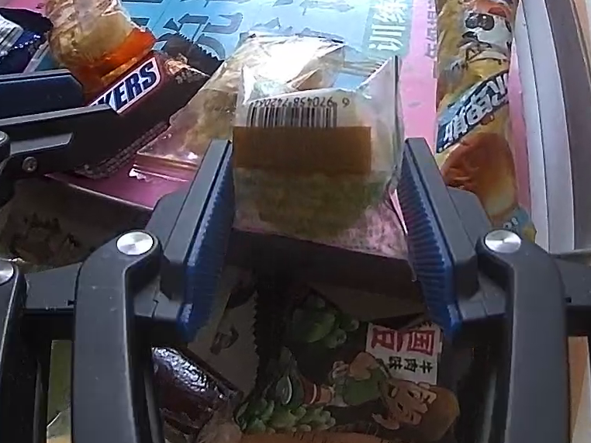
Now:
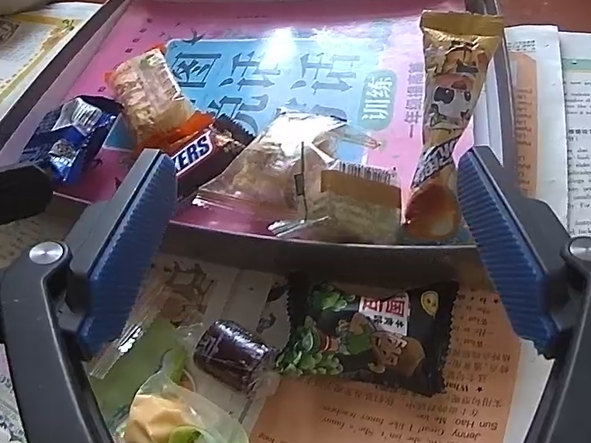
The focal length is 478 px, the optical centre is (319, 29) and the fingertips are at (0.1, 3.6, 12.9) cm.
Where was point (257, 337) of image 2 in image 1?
[208, 367]
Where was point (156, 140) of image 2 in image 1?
[82, 73]
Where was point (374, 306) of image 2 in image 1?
[389, 342]
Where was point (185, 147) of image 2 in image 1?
[123, 79]
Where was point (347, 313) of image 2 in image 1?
[346, 351]
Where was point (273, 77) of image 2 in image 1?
out of view
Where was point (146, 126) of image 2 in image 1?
[68, 54]
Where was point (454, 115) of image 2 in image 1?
[500, 45]
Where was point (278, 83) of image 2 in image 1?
out of view
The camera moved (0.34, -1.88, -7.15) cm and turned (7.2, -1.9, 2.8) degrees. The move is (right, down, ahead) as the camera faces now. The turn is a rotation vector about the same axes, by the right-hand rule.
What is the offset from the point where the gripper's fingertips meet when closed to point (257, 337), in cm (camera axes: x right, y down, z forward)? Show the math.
Match in image 1: (208, 367)
Lens distortion: large, but it mostly cancels out here
Without the rotation = (208, 367) rotated by (-7.2, 1.9, -2.8) degrees = (233, 469)
Disparity in y = 469 - 337 = 132 px
Pixels from centre = 469 - 29 = 440 px
Depth = (focal length * move down - pixels from centre * move ahead) / disparity = (478 * (-1.88) - 440 * (-7.15)) / 132 = (-898.64 - (-3146)) / 132 = 2247.36 / 132 = 17.0 cm
Right of the camera ~ -2.7 cm
Down from the camera ~ 13.0 cm
From the fingertips = (right, down, depth) - fingertips = (-2.7, 13.0, 17.0) - (0.1, 3.6, 12.9) = (-2.8, 9.4, 4.1) cm
Is that point where the fingertips would close? no
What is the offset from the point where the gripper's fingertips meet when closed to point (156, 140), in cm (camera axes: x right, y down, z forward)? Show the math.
Match in image 1: (82, 73)
Lens distortion: too large to triangulate
Depth ~ 25.2 cm
Right of the camera ~ -9.2 cm
Down from the camera ~ 6.3 cm
From the fingertips = (right, down, depth) - fingertips = (-9.2, 6.3, 25.2) - (0.1, 3.6, 12.9) = (-9.3, 2.7, 12.3) cm
Is that point where the fingertips would close? no
